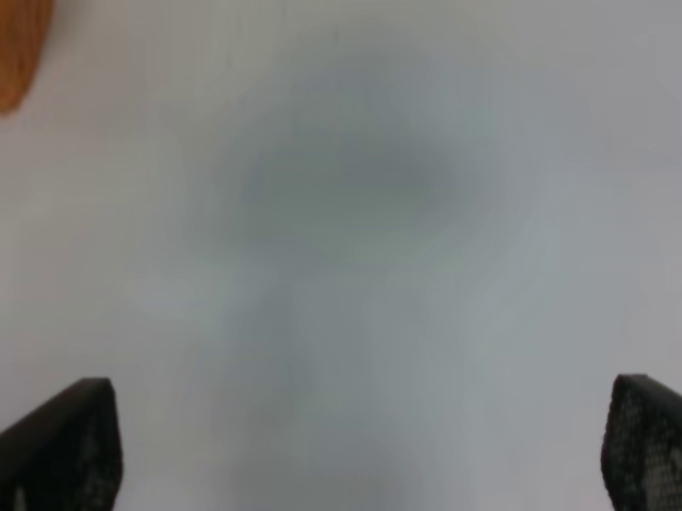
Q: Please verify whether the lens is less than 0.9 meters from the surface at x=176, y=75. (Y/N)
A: Y
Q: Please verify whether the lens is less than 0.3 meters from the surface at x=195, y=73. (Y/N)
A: N
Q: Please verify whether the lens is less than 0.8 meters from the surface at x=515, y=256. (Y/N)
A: Y
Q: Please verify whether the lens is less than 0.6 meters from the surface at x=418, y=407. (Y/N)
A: Y
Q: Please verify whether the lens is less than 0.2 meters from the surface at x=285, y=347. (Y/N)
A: N
